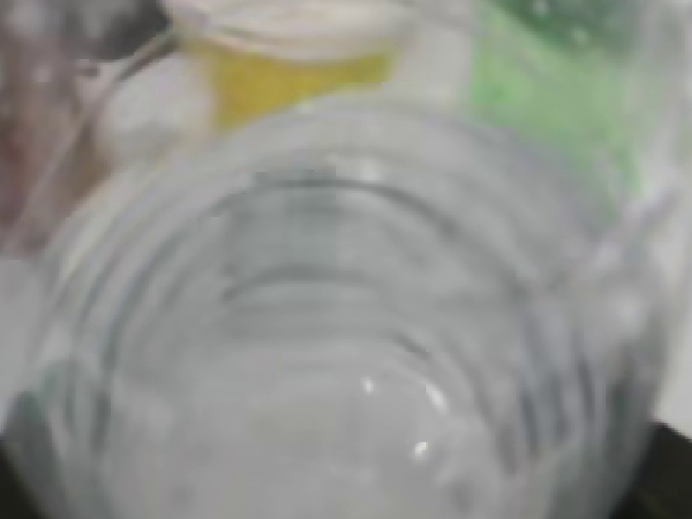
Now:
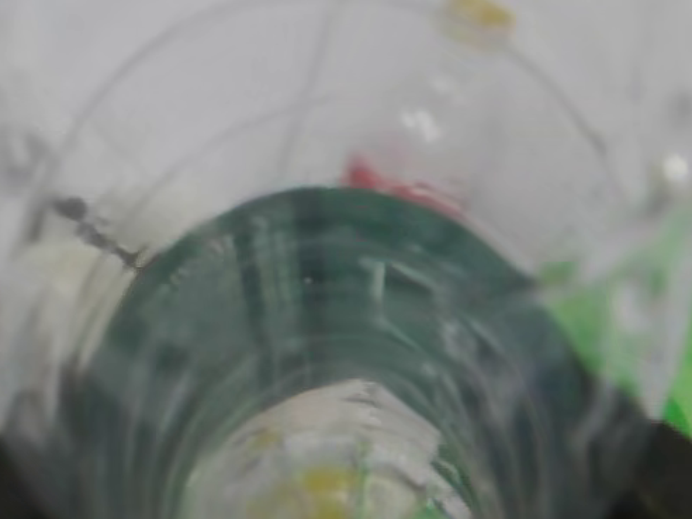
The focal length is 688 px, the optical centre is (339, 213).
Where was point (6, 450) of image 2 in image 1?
on the gripper
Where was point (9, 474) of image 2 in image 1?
on the gripper
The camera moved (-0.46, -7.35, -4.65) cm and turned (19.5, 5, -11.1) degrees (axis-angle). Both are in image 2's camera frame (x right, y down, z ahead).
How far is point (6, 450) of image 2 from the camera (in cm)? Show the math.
In image 1: it moves with the camera, so can't triangulate
Depth ~ 7.8 cm
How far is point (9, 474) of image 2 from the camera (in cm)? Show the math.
In image 1: it moves with the camera, so can't triangulate
Depth ~ 7.2 cm
